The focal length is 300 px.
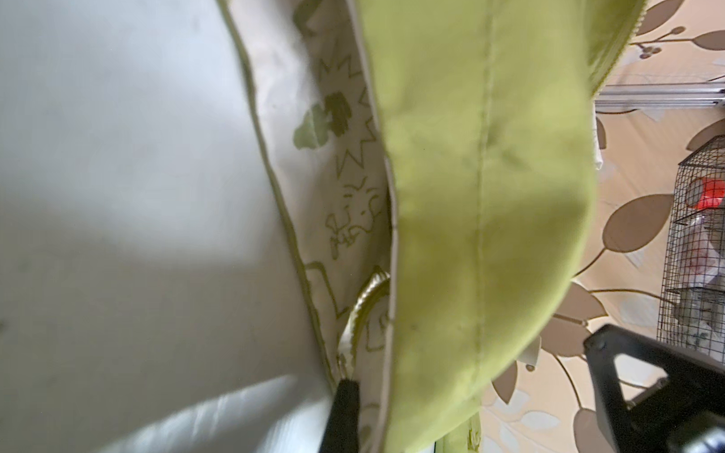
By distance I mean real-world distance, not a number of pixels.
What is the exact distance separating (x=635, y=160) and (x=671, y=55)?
18.9cm

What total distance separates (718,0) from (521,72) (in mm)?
689

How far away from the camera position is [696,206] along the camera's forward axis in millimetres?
504

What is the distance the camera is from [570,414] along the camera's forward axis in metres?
0.62

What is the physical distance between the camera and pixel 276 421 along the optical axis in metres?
0.09

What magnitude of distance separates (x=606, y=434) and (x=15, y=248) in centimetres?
24.5

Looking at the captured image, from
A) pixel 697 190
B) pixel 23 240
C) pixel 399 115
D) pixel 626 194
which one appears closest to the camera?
pixel 23 240

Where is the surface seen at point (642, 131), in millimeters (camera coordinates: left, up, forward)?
(-609, 193, 653)

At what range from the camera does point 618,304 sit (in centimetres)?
61.7

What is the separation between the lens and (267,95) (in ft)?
0.20

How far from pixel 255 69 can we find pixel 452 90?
40 mm

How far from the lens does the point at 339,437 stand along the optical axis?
0.228ft

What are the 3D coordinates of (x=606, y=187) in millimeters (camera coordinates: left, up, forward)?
(-539, 81, 662)

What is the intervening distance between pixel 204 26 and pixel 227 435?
0.08m

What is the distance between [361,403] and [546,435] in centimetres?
76.4

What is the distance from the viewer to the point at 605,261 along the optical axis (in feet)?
2.10

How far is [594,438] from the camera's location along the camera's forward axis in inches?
23.42

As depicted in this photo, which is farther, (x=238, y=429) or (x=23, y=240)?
(x=238, y=429)

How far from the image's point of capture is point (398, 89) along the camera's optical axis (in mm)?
62

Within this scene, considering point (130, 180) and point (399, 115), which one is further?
point (399, 115)

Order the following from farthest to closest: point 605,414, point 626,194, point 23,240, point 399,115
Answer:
point 626,194, point 605,414, point 399,115, point 23,240

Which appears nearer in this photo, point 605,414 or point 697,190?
point 605,414

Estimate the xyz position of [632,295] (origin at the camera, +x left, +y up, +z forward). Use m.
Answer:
(-0.550, -0.131, 0.610)
